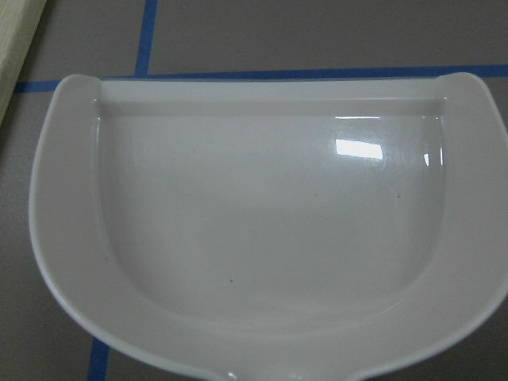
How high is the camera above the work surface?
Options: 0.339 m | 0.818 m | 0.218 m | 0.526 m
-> 0.218 m
